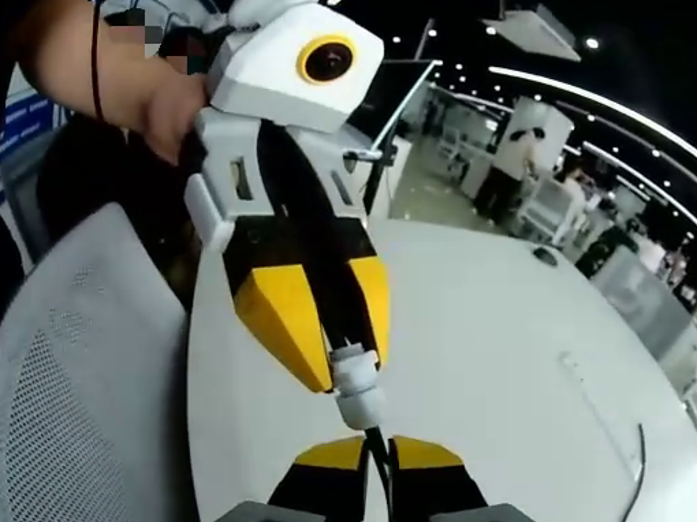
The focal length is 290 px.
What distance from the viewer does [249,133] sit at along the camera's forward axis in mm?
120

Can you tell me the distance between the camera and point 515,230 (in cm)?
256.7

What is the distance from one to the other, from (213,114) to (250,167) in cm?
3.5

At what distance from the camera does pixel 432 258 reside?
56.9cm

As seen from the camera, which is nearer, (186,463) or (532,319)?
(186,463)

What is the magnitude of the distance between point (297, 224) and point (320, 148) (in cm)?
4.7

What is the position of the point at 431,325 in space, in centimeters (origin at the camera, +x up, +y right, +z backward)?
(-9.3, 12.0, -39.9)

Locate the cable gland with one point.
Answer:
(356, 375)

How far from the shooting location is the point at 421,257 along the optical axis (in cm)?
56.2

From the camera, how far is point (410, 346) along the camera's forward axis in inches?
14.08

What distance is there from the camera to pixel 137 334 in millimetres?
232

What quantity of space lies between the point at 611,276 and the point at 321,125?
45.00 inches

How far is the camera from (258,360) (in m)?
0.29

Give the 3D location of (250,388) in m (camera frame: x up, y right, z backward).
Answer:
(-0.125, -0.100, -0.257)

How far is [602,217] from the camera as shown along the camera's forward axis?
3.20 meters

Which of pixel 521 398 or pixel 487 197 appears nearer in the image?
pixel 521 398

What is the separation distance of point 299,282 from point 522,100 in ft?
19.14

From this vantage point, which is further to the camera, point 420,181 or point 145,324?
point 420,181
